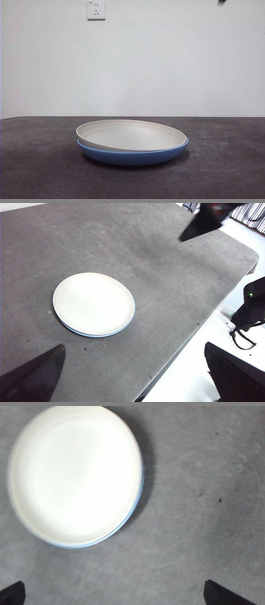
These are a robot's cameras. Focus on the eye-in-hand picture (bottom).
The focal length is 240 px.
To be in line with the white plate located at column 74, row 471, the fingertips should slide 2.4 inches left.
The remaining forward travel before the fingers are even with the white plate located at column 74, row 471 is 11.0 inches.
In the wrist camera frame, the gripper points at the white plate located at column 74, row 471 by going up.
